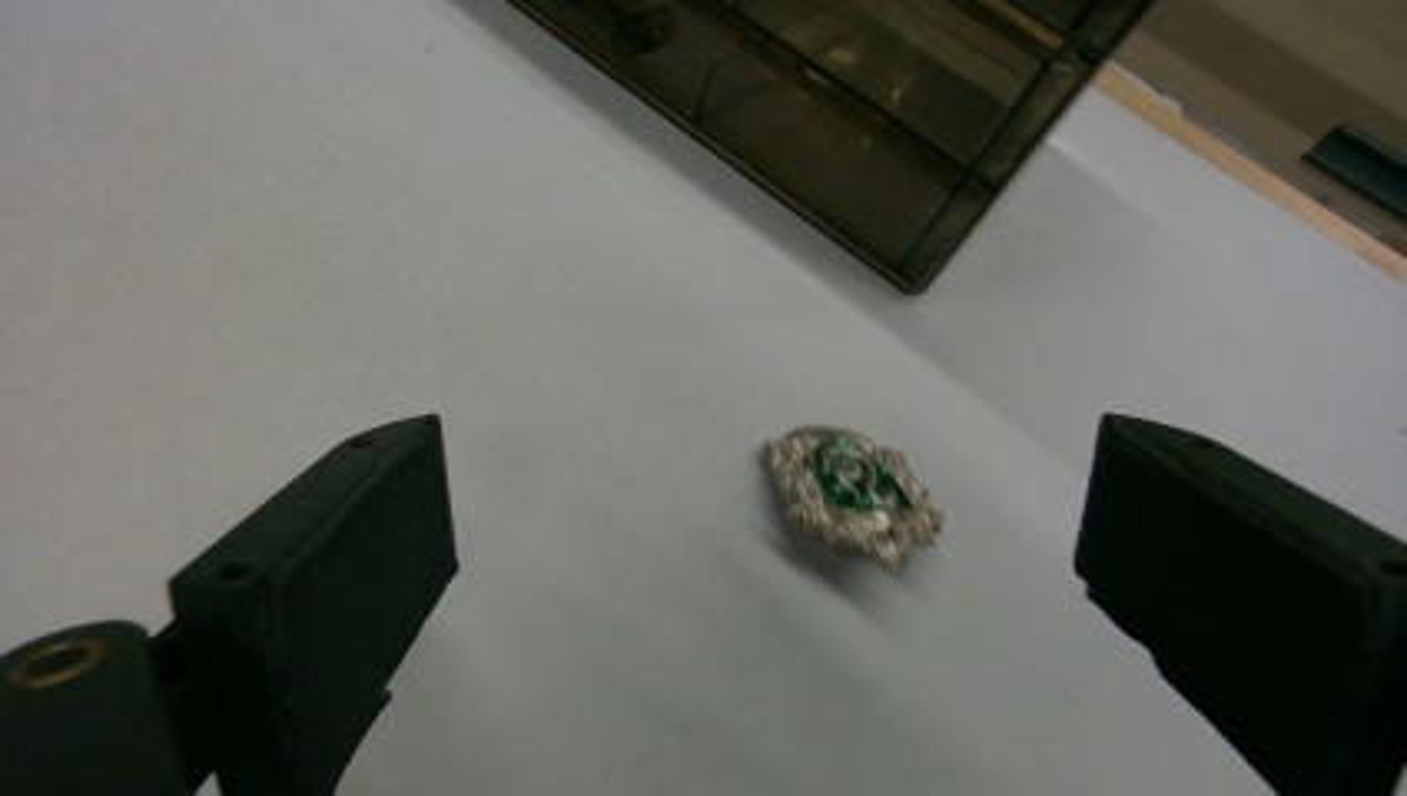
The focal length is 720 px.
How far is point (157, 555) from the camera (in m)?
0.109
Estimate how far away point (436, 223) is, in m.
0.162
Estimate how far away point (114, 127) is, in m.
0.152
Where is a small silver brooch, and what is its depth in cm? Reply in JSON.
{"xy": [857, 502], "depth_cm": 13.9}
